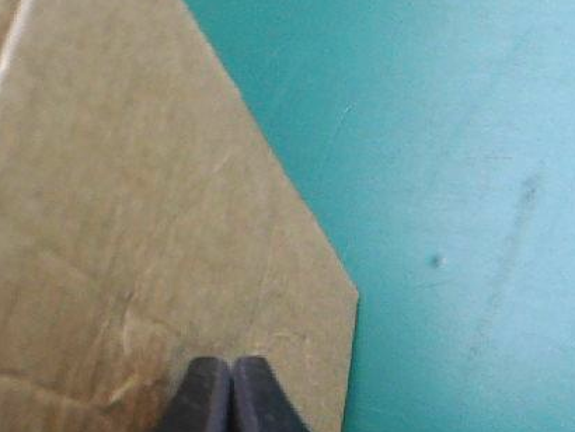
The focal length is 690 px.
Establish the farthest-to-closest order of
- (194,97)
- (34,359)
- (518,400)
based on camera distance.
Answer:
(518,400) → (194,97) → (34,359)

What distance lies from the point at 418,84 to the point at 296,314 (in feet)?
0.382

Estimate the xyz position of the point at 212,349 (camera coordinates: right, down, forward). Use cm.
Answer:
(-1.5, 2.6, 13.4)

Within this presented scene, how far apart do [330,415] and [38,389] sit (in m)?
0.149

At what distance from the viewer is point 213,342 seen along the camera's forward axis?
134 mm

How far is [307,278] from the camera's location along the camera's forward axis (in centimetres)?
18.9

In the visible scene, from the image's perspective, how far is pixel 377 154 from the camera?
0.847 ft

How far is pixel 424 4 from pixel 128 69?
0.629 feet

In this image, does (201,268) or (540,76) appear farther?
(540,76)

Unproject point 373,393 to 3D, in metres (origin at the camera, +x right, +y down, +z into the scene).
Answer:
(0.029, 0.060, 0.236)

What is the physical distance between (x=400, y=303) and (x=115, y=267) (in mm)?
156

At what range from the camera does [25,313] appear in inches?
3.31

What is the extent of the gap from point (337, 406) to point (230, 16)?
0.543 feet

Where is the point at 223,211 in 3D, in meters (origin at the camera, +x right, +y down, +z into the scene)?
(-0.012, -0.001, 0.135)

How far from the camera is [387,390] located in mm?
235

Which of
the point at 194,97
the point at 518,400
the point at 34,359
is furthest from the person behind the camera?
the point at 518,400

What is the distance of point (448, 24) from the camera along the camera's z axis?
262 mm

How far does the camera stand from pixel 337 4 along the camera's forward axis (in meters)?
0.279

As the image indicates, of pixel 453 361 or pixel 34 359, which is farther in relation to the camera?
pixel 453 361

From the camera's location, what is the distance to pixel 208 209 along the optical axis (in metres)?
0.128

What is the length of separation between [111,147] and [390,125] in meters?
0.175

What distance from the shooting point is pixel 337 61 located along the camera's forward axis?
0.896ft

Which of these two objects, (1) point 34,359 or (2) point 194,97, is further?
(2) point 194,97
